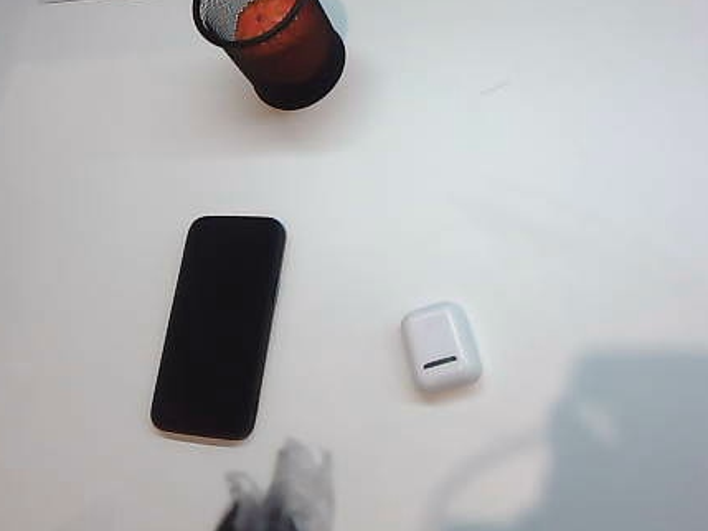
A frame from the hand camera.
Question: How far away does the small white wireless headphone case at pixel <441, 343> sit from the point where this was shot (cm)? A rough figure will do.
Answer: 48 centimetres.

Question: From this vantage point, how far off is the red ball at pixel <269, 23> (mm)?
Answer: 544 millimetres.

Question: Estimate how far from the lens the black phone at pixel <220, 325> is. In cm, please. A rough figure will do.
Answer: 55 centimetres.

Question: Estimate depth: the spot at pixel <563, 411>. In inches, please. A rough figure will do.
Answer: 18 inches.

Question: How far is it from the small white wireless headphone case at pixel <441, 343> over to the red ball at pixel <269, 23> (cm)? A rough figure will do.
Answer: 26 centimetres.

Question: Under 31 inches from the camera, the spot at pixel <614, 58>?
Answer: Yes.

